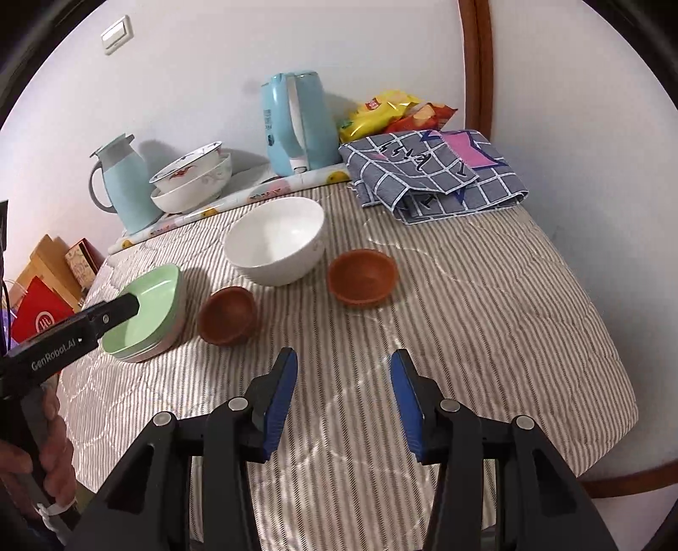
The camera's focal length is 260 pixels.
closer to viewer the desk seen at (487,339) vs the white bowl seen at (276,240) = the desk
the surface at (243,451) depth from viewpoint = 6.2 centimetres
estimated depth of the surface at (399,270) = 29.1 centimetres
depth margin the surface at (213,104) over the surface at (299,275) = 15.1 centimetres
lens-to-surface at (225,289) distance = 27.1 centimetres
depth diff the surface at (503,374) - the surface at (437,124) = -16.2 centimetres
